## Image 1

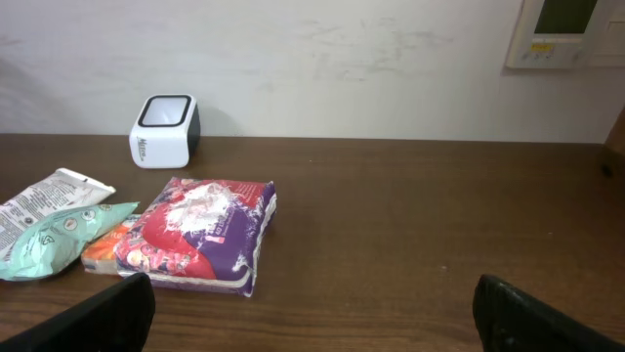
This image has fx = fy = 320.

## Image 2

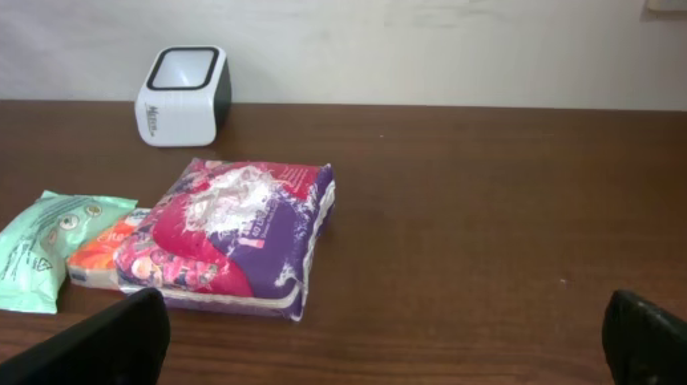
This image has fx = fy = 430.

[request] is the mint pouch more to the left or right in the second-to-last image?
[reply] left
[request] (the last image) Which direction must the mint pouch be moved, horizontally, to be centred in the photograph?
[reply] right
